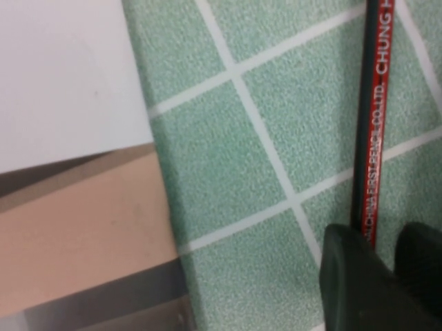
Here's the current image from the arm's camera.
What's the distance to the pen @ (x=372, y=117) from the camera position? Answer: Approximately 10.9 cm
Please tell me the depth of the surface at (x=176, y=288) as seen from the camera. Answer: Approximately 11.6 cm
Estimate the distance between the camera and the surface at (x=420, y=191). Answer: Approximately 11.3 cm
